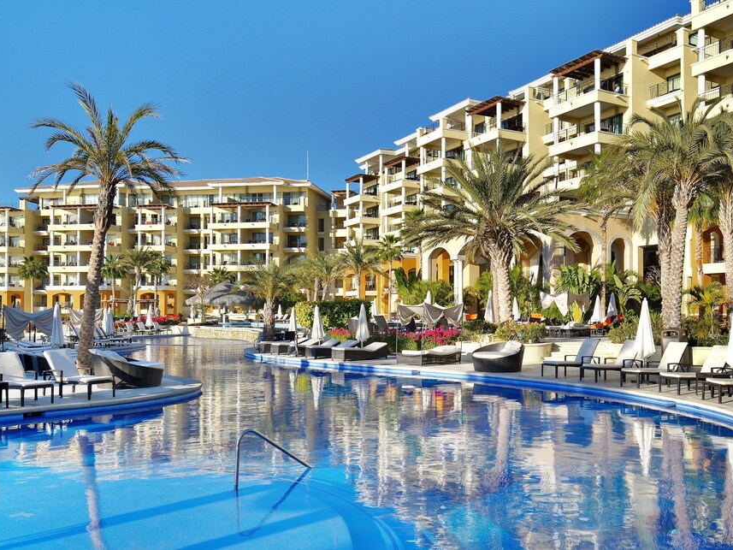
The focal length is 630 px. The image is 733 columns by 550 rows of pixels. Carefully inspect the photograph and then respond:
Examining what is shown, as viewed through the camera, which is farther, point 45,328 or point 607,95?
point 607,95

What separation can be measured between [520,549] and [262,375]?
610 inches

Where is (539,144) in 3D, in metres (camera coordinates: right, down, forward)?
(12.48, -9.46, 45.83)

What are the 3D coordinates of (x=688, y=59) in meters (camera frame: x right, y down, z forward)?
(18.48, -12.36, 36.50)

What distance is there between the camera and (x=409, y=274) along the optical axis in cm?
5320

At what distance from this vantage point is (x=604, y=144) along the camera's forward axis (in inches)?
1499

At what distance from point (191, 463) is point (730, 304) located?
2286 centimetres

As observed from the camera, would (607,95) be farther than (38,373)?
Yes

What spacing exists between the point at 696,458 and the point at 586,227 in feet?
95.4

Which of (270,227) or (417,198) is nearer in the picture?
(417,198)

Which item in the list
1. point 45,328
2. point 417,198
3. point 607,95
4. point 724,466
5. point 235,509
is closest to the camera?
point 235,509

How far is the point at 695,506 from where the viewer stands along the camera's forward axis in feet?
22.0

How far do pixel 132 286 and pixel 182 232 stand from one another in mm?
9451

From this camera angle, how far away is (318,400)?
47.5 ft

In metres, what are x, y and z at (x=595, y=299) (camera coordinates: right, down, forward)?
(12.18, 1.32, 33.76)

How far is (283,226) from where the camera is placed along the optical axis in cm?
7701

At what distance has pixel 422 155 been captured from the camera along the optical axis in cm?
5438

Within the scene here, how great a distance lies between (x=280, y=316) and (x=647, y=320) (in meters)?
33.4

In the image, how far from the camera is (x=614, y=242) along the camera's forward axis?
130 ft

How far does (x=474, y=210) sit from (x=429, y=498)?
64.4ft

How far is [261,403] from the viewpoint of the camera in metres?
14.0

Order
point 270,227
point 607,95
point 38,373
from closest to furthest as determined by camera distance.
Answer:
point 38,373, point 607,95, point 270,227

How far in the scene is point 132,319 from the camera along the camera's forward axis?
176 ft
